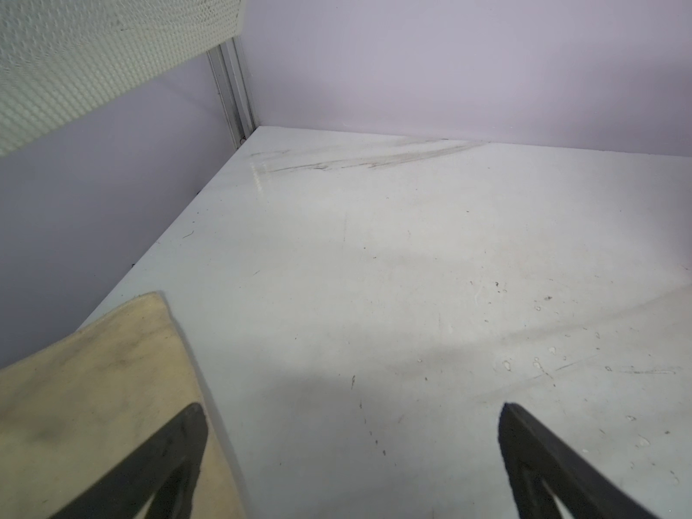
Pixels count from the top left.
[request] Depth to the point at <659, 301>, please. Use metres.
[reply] 0.201m.
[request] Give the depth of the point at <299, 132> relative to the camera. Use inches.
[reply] 15.8in.
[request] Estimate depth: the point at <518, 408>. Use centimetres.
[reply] 8.7cm.
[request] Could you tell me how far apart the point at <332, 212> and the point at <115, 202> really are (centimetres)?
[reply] 19.0cm.
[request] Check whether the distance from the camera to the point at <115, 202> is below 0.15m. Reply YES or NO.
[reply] NO.
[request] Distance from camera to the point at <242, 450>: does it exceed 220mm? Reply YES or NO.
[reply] NO.
